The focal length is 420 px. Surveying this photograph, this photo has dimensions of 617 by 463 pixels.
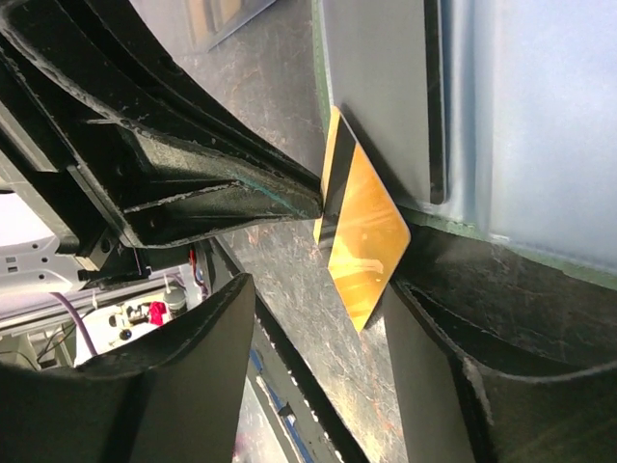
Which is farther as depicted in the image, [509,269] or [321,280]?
[321,280]

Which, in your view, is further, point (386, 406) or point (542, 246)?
point (386, 406)

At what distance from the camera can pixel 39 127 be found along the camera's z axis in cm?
13.6

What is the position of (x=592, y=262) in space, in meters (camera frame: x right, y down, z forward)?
(0.051, 0.006, 0.072)

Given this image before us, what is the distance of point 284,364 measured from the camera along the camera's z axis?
0.317m

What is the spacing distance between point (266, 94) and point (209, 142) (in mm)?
83

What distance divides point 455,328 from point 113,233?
0.482 feet

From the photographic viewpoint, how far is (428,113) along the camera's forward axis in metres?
0.102

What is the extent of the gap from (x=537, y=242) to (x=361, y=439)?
0.173 metres

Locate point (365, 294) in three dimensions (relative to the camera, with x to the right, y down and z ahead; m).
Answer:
(0.023, 0.025, 0.162)

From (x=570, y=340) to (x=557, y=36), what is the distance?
63 millimetres

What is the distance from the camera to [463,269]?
4.57 inches

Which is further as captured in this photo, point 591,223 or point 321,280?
point 321,280

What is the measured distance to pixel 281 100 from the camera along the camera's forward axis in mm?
207

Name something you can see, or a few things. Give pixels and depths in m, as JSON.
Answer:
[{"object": "open card holder", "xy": [590, 134], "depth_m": 0.068}]

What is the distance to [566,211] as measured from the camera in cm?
7.4

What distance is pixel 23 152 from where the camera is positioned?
5.62 inches

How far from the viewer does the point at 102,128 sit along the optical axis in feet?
0.502
